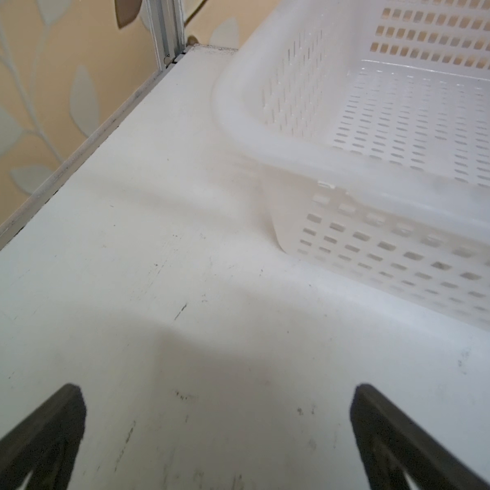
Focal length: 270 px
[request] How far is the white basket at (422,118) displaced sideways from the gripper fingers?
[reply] Laterally, the white basket lies away from the gripper tips by 0.196 m to the right.
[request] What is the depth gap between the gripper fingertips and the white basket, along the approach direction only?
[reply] Only counting the approach direction, the white basket is forward of the fingertip plane by 0.216 m.
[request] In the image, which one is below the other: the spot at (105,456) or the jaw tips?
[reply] The spot at (105,456) appears below the jaw tips in the image.
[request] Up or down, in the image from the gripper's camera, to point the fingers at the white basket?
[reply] Per the wrist feed, pointing the jaws at the white basket needs a move up.
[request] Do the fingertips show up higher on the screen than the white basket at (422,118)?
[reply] No.
